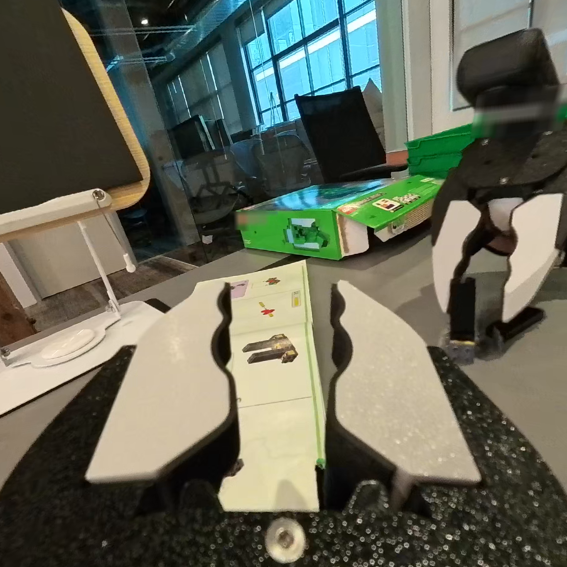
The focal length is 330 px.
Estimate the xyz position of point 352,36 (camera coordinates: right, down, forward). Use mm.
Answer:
(852, -3073, 4458)

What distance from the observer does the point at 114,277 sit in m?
3.489

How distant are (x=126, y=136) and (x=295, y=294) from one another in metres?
0.284

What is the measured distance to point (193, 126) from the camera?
4877 millimetres

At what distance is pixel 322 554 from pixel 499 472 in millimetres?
38

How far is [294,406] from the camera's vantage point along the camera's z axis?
0.785 ft

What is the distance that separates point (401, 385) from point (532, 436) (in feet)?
0.529

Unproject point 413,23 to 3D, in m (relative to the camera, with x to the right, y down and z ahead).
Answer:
(1.334, -2.674, 3.690)

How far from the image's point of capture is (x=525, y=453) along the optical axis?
64 mm

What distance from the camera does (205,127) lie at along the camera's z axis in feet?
16.261

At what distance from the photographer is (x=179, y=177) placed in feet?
12.490

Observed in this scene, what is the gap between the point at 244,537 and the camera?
0.047m

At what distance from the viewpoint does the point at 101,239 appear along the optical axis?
138.42 inches

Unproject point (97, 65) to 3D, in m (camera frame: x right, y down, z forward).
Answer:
(-0.223, -0.257, 0.418)

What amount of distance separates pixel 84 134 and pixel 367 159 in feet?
4.394

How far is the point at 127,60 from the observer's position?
3352 mm

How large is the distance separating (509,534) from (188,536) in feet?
0.167
